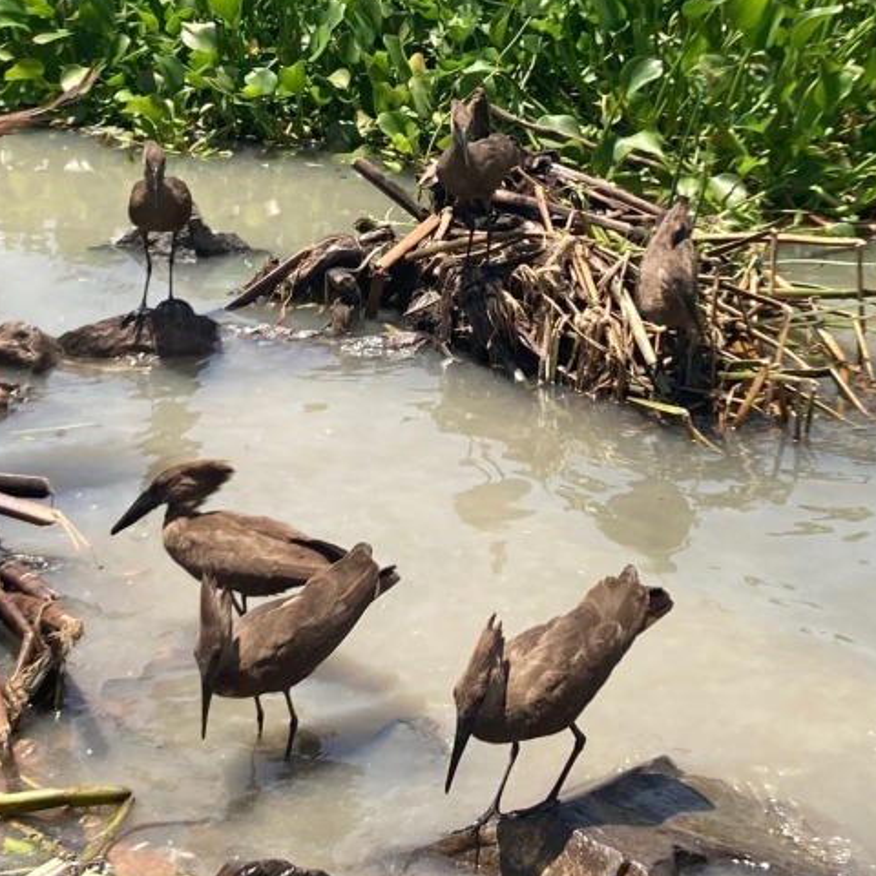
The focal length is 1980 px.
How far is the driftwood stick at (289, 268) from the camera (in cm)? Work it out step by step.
Edge pixels: (225, 305), (370, 250)
True size ~ 36.8 cm
Apparent size = sqrt((370 - 225)**2 + (305 - 250)**2) = 155 px
Depth = focal length * true size / apparent size = 1980 * 36.8 / 155 = 470.1 cm
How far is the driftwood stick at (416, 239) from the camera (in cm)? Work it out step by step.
Edge pixels: (373, 268), (451, 214)
True size ~ 21.9 cm
Apparent size = sqrt((451 - 373)**2 + (268 - 214)**2) = 95 px
Depth = focal length * true size / apparent size = 1980 * 21.9 / 95 = 456.4 cm
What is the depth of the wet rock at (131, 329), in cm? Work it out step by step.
Edge pixels: (58, 338), (219, 329)
True size ~ 36.6 cm
Apparent size = sqrt((219 - 58)**2 + (338 - 329)**2) = 161 px
Depth = focal length * true size / apparent size = 1980 * 36.6 / 161 = 450.1 cm
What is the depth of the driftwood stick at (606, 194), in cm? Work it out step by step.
Edge pixels: (548, 167), (663, 214)
True size ~ 28.2 cm
Apparent size = sqrt((663 - 548)**2 + (214 - 167)**2) = 124 px
Depth = focal length * true size / apparent size = 1980 * 28.2 / 124 = 450.3 cm
